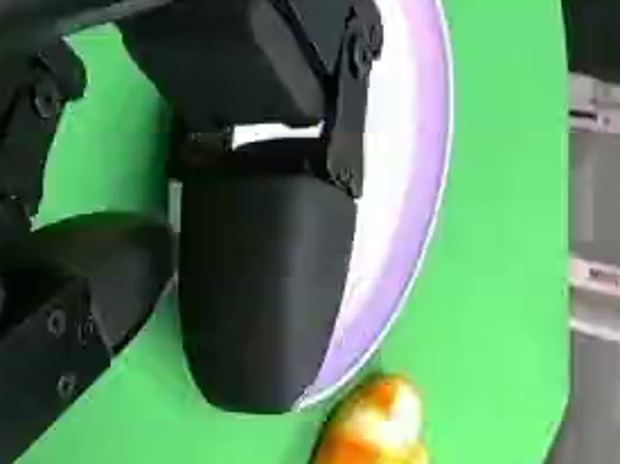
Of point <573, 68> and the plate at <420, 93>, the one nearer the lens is the plate at <420, 93>.
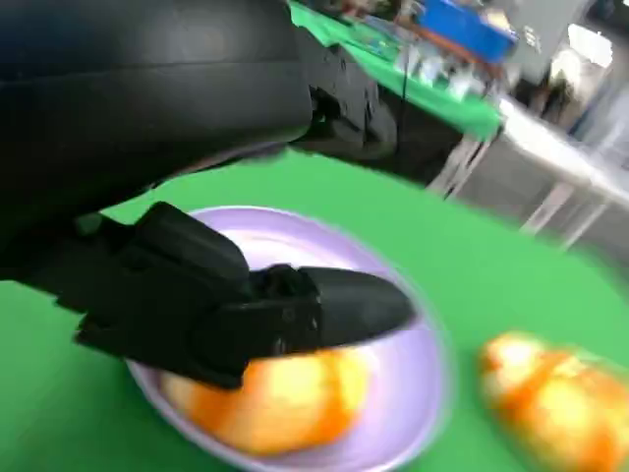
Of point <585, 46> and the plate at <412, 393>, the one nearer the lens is the plate at <412, 393>.
